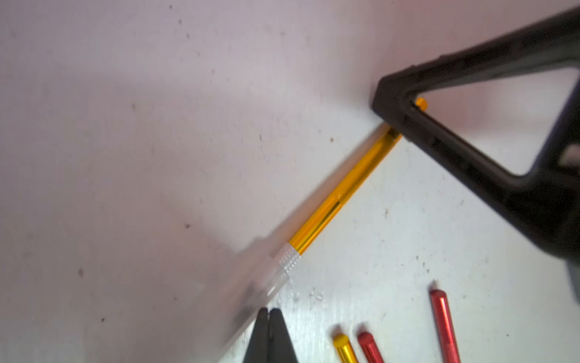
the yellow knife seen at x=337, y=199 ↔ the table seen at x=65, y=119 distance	10.5 cm
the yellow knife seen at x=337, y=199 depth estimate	11.6 cm
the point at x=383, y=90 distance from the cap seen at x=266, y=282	9.4 cm
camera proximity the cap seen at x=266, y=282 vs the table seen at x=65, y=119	the table
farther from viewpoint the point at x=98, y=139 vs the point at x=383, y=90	the point at x=383, y=90
